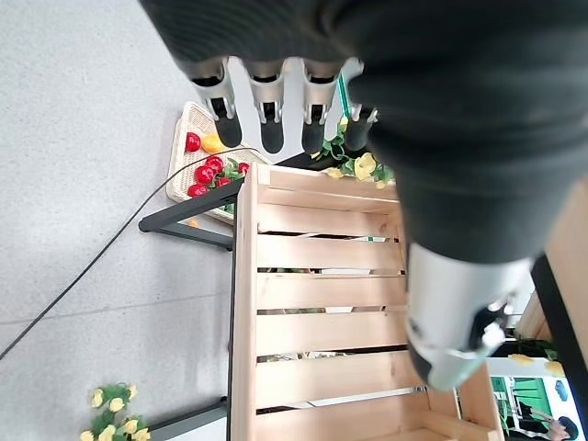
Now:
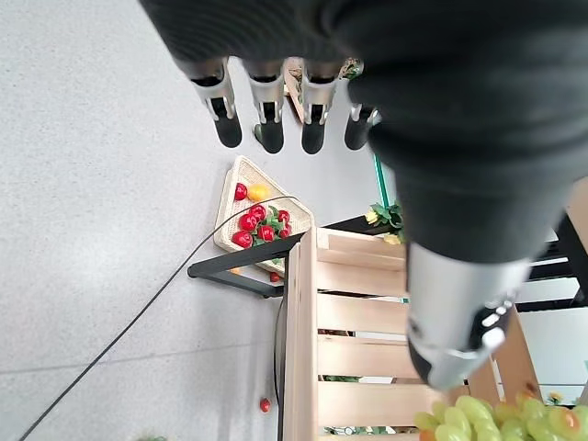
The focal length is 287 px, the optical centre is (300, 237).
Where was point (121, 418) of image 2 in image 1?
[77, 370]
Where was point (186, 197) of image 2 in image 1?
[129, 147]
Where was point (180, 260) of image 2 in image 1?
[128, 214]
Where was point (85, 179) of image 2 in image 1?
[6, 126]
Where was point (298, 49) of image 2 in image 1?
on the gripper
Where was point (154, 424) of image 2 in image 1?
[115, 373]
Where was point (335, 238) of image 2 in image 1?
[278, 174]
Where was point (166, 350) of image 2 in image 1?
[121, 304]
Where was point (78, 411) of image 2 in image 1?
[28, 364]
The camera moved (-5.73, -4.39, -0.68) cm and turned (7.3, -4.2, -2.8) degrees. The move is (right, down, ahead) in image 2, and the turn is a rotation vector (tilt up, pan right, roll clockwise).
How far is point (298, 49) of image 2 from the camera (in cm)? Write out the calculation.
Same point in image 1: it moves with the camera, so can't triangulate
Estimated depth ≈ 7.1 cm
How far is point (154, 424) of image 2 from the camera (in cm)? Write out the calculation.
Same point in image 1: (115, 373)
Lens distortion: small
With the camera's turn undone = (115, 373) rotated by (-7.3, 4.2, 2.8) degrees = (125, 404)
Disparity in x = 125 − 154 = -29 px
Pixels from centre = 125 − 300 = -175 px
Depth = (focal length × move right − pixels from centre × move ahead) / disparity = (287 × (-5.73) − (-175) × (-0.68)) / (-29) = (-1644.51 − 119) / (-29) = -1763.51 / (-29) = 60.8 cm
